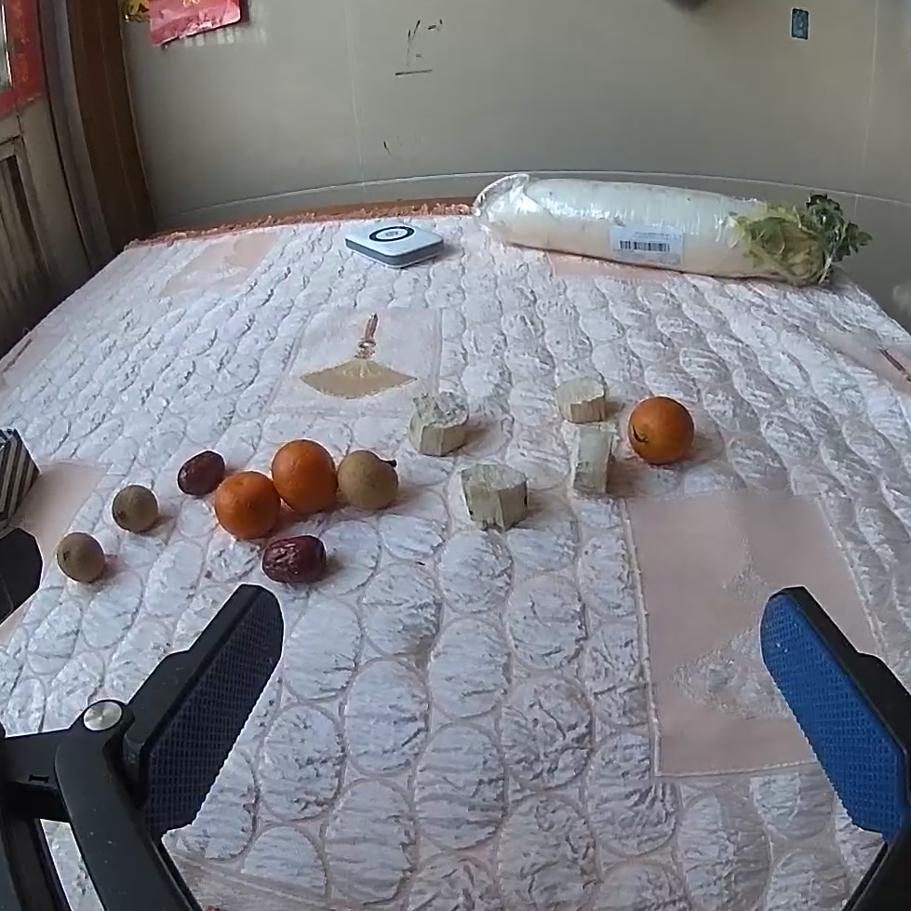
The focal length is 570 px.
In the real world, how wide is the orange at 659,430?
Roughly 3.2 cm.
